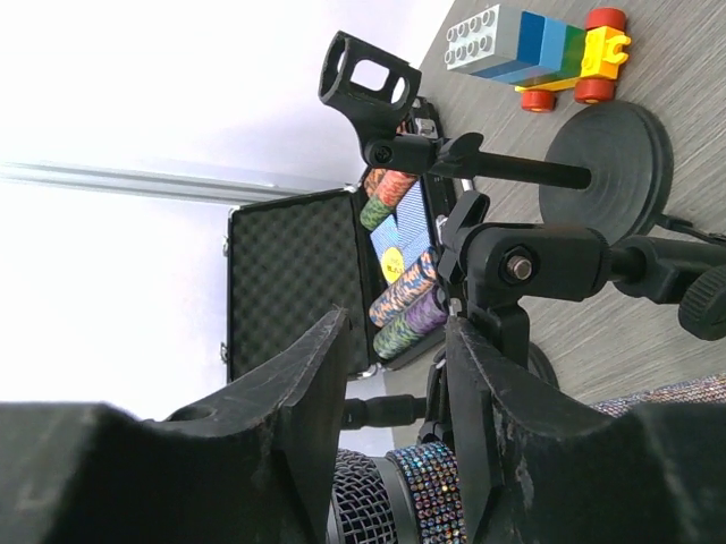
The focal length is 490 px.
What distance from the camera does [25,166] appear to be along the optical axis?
30.01 inches

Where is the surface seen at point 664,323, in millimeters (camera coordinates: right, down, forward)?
(192, 33, 296)

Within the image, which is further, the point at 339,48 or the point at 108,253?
the point at 108,253

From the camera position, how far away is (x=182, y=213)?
0.820 meters

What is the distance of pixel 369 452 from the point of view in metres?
0.724

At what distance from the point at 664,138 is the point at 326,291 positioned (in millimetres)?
504

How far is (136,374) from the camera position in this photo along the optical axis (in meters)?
0.689

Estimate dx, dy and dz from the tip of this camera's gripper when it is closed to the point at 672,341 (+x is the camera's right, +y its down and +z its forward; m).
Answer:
(0.183, 0.026, 0.140)

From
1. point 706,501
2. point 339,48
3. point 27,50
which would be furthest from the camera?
point 27,50

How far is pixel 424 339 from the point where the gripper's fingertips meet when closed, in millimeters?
399

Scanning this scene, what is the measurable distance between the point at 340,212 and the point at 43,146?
0.442m

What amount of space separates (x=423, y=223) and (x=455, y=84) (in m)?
0.168

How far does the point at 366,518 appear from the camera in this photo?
5.61 inches

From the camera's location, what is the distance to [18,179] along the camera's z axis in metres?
0.761

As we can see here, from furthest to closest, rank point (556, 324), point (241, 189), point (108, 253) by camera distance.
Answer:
1. point (241, 189)
2. point (108, 253)
3. point (556, 324)

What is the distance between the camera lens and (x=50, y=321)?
68.8 cm

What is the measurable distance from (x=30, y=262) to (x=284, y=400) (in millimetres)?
771

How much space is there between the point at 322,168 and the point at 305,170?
0.030 metres

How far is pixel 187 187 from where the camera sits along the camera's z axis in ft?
2.713

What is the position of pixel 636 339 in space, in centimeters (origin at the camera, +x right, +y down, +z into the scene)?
(18.5, 4.6, 31.5)

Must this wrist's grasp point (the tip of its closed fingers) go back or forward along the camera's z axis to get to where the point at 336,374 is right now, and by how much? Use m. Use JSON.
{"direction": "back", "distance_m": 0.022}

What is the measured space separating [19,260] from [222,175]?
1.013 feet

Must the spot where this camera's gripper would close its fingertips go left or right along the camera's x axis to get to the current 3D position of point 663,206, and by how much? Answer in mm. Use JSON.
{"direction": "right", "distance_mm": 183}

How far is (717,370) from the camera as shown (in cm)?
26.3

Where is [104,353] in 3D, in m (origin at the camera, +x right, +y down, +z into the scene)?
(-0.346, 0.109, 0.690)

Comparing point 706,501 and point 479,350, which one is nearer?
point 706,501

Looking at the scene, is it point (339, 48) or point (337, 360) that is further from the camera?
point (339, 48)
